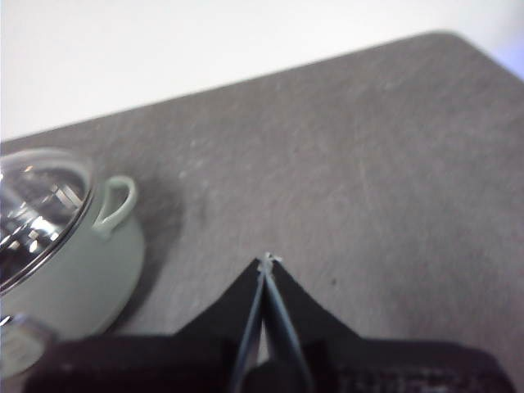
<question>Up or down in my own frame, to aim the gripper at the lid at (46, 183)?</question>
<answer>Down</answer>
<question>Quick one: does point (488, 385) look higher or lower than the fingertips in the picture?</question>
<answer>Lower</answer>
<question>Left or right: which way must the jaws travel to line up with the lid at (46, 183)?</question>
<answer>Left</answer>
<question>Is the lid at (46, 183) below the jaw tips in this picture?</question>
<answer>No</answer>
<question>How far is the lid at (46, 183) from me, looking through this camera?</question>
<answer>Approximately 43.4 cm</answer>
